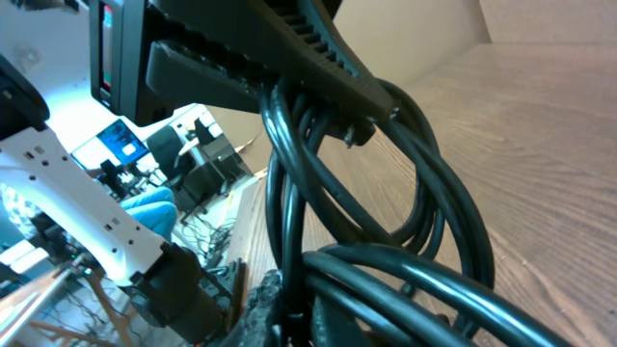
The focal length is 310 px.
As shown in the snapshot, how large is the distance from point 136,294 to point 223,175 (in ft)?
10.796

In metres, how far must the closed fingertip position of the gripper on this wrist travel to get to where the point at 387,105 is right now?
0.063

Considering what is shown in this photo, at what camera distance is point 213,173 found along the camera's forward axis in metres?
3.547

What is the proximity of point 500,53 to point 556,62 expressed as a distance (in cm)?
18.2

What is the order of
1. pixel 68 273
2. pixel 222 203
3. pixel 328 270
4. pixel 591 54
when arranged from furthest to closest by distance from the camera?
1. pixel 222 203
2. pixel 68 273
3. pixel 591 54
4. pixel 328 270

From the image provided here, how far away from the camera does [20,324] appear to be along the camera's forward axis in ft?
3.679

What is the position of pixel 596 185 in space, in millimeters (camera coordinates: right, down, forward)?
(308, 14, 330)

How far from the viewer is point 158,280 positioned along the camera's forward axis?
37.6 centimetres

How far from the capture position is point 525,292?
283 mm

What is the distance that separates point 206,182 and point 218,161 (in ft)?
0.916

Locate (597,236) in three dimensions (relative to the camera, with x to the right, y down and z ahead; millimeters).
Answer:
(271, 60, 289)

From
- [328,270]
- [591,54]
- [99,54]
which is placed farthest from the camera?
[591,54]

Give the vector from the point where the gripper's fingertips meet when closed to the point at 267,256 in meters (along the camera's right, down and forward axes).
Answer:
(-0.070, 0.120, 0.478)

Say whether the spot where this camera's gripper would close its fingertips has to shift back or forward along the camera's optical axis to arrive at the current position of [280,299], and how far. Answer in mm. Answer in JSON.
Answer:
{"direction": "back", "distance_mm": 20}

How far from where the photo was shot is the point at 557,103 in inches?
18.62

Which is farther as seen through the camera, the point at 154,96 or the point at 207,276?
the point at 207,276

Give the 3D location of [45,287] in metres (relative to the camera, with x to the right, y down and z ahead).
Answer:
(-1.112, 0.494, 1.328)

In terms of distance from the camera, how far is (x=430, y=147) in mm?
114

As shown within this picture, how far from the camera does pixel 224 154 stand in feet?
11.570

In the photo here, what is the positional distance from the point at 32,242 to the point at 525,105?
1.858m

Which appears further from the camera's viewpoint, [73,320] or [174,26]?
[73,320]

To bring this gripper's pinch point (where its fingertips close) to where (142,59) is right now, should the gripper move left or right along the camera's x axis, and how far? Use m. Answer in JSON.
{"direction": "left", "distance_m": 0.053}

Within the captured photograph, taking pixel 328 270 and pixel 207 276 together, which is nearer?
pixel 328 270

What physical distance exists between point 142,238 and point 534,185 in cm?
47.6

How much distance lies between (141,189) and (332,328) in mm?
2733

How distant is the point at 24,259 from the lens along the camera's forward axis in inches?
56.92

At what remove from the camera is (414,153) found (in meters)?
0.112
